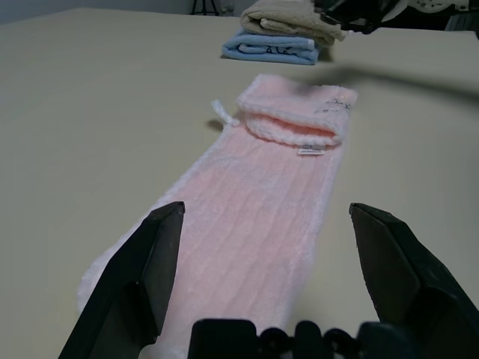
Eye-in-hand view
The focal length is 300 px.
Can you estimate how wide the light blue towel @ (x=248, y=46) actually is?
About 4 centimeters
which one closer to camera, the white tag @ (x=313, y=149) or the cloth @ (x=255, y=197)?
The cloth
